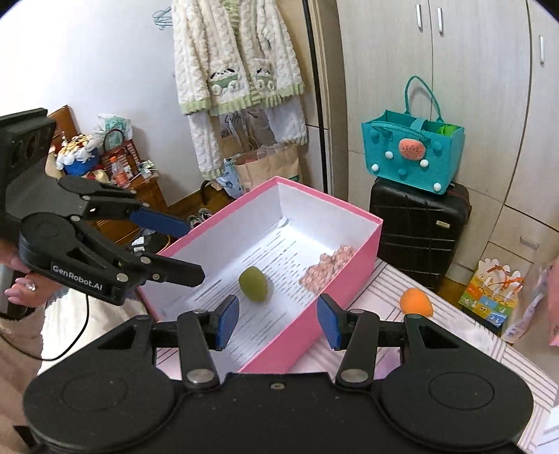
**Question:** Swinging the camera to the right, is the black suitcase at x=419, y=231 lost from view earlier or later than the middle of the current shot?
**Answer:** Later.

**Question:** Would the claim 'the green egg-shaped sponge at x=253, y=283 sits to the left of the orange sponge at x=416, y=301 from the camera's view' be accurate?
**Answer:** Yes.

